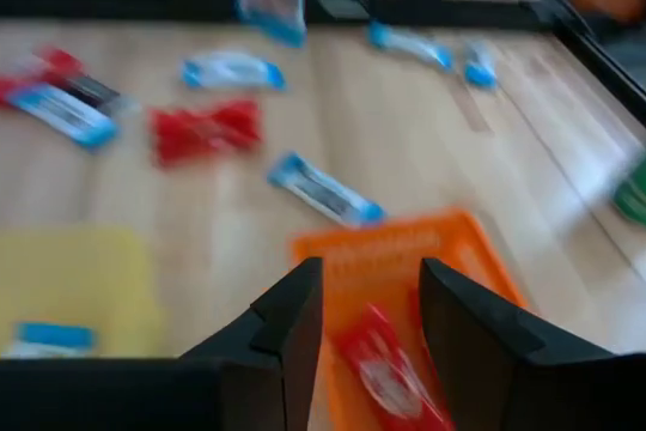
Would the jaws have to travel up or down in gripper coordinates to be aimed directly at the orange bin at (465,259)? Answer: down
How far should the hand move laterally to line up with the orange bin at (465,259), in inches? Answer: 2.5 in to the right
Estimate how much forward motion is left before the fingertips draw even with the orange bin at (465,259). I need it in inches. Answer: 4.6 in
